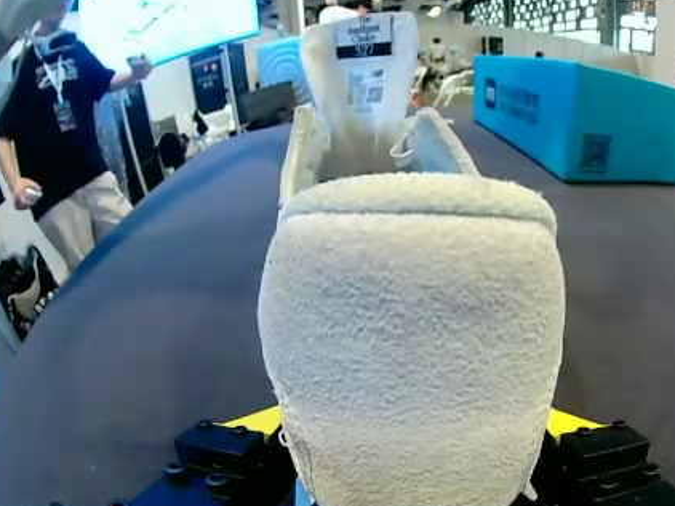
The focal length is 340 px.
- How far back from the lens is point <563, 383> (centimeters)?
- Around 12.5 cm
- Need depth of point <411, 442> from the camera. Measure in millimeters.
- Around 61 mm
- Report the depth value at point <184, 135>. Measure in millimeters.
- Around 3477 mm
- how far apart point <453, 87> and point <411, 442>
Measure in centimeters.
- Around 265.9 cm
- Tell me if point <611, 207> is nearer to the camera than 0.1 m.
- No
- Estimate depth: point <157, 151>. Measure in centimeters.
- Around 262.0 cm
